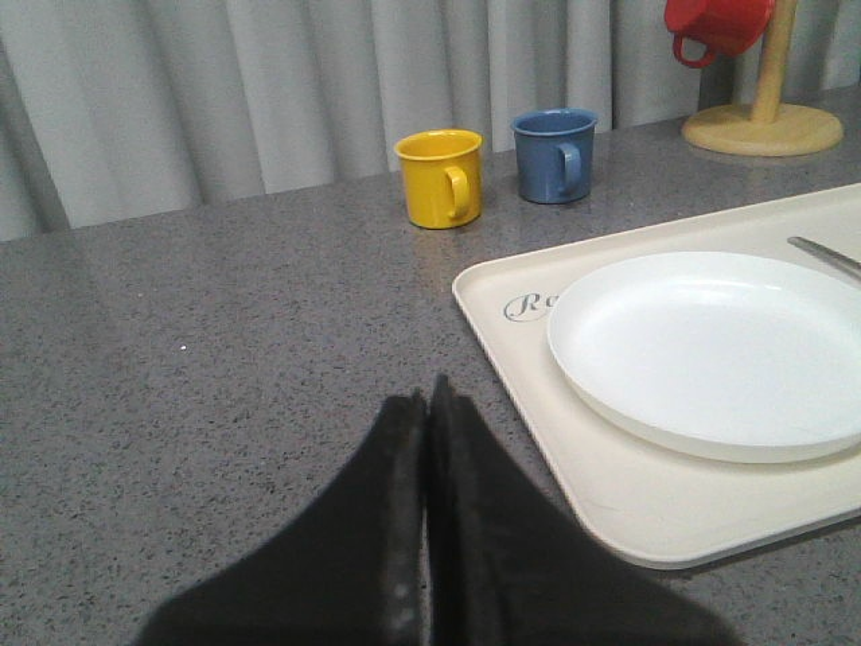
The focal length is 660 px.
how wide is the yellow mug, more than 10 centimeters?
nope
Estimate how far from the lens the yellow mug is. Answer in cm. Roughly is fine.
55 centimeters
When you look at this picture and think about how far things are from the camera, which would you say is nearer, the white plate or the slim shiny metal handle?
the white plate
